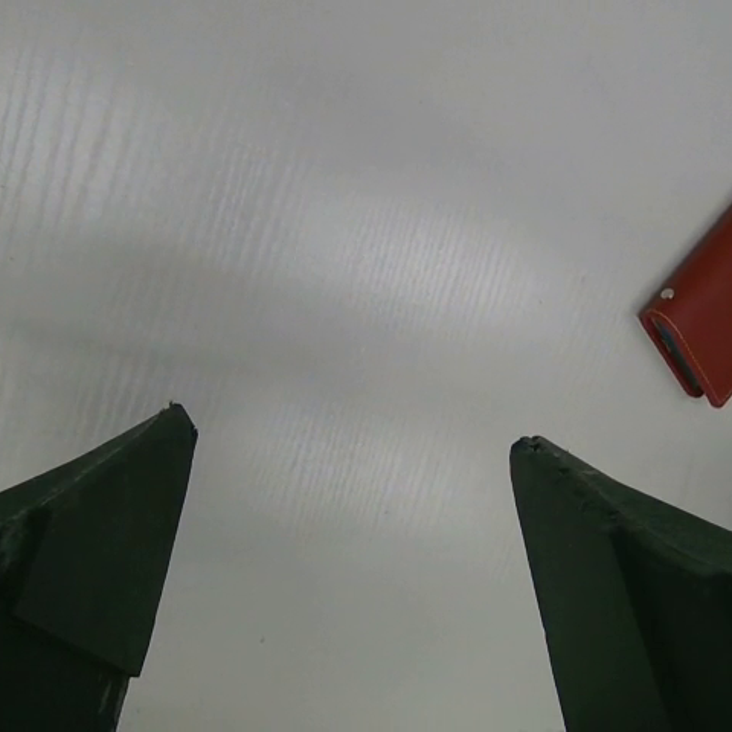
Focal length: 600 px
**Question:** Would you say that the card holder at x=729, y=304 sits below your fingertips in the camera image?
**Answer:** no

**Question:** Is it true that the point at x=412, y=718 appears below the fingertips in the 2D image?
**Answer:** yes

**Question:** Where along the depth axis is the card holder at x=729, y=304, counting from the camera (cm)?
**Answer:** roughly 31.8 cm

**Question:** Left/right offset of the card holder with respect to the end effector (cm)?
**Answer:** right: 19.8 cm

